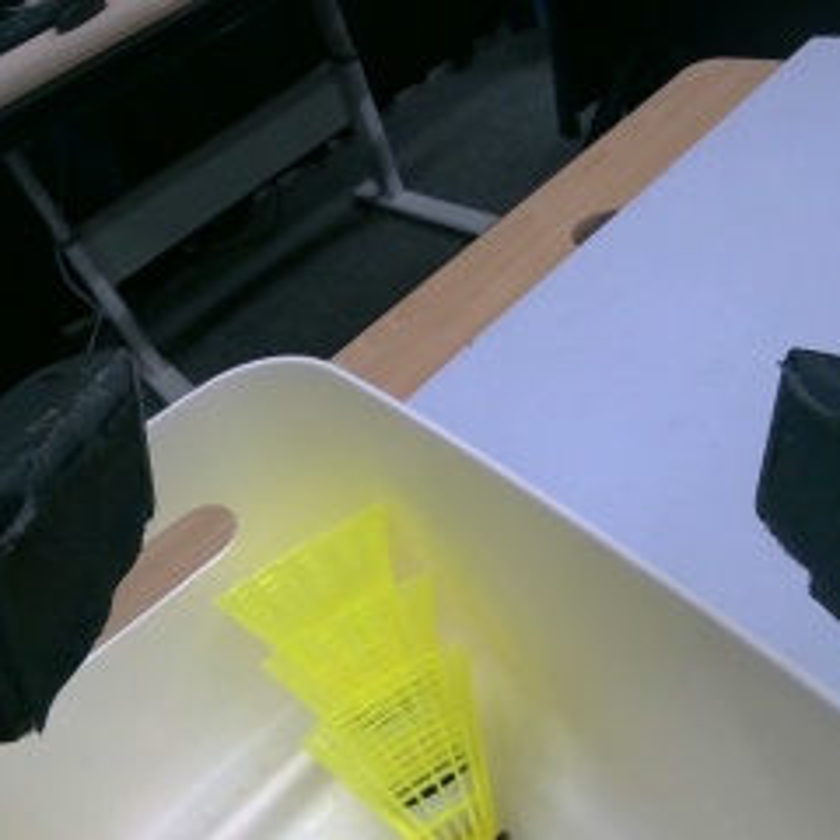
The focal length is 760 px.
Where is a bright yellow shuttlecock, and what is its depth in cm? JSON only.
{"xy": [390, 694], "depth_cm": 24.6}
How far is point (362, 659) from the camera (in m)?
0.25
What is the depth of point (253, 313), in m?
1.81
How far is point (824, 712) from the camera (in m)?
0.12
